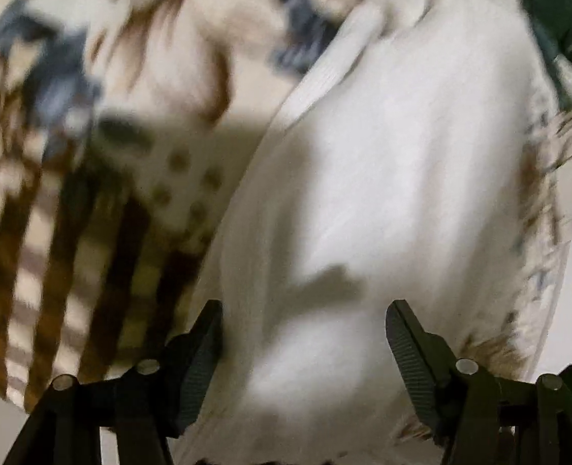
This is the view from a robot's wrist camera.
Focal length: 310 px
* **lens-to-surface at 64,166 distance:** 4.7 inches
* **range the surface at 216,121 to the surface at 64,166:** 3.3 inches
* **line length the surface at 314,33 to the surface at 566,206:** 25.3 inches
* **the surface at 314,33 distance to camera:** 7.0 inches
